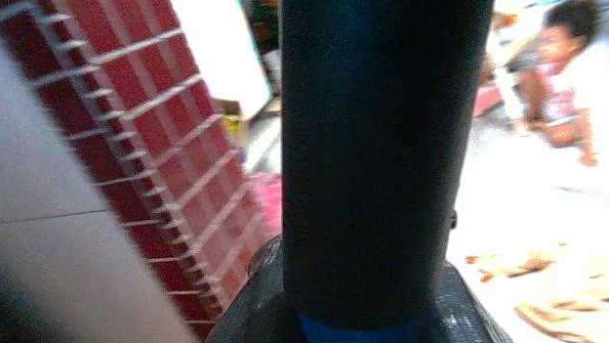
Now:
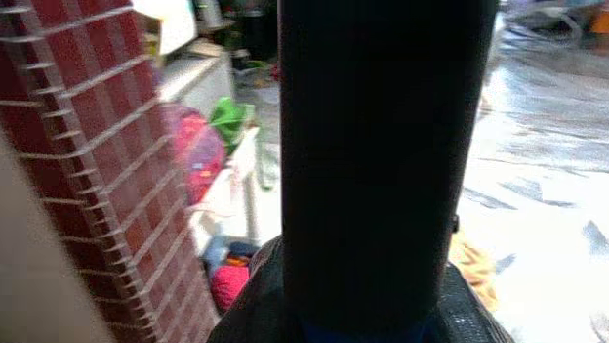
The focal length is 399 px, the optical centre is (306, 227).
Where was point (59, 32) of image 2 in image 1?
[163, 158]
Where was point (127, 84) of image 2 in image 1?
[219, 180]
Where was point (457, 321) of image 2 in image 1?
on the gripper
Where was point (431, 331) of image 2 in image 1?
on the gripper
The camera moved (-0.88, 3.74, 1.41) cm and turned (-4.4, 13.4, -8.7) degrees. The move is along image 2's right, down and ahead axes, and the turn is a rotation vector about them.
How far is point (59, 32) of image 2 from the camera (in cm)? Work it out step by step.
In image 1: (163, 158)
Lens distortion: small
With the camera's turn undone = (163, 158) rotated by (4.4, -13.4, 8.7) degrees = (59, 84)
Disparity in y = 84 - 32 = 52 px
Pixels from centre = 84 - 227 = -143 px
Depth = (focal length * move down - pixels from centre * move ahead) / disparity = (399 * 3.74 - (-143) * 1.41) / 52 = (1492.26 - (-201.63)) / 52 = 1693.89 / 52 = 32.6 cm
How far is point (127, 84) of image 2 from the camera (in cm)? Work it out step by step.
In image 1: (219, 180)
Lens distortion: small
With the camera's turn undone = (219, 180) rotated by (4.4, -13.4, 8.7) degrees = (124, 122)
Disparity in y = 122 - 84 = 38 px
Pixels from centre = 122 - 227 = -105 px
Depth = (focal length * move down - pixels from centre * move ahead) / disparity = (399 * 3.74 - (-105) * 1.41) / 38 = (1492.26 - (-148.05)) / 38 = 1640.31 / 38 = 43.2 cm
